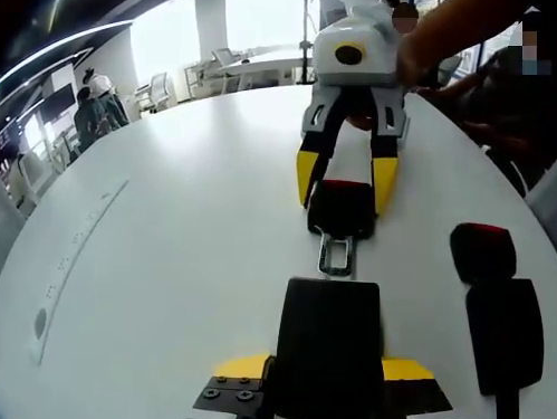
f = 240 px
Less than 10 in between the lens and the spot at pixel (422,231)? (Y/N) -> Y
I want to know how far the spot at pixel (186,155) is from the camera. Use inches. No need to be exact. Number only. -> 13
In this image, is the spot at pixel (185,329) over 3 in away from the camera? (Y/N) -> Y
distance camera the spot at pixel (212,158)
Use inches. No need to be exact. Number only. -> 12
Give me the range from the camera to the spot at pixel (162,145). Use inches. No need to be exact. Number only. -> 16
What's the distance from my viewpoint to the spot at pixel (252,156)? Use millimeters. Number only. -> 292
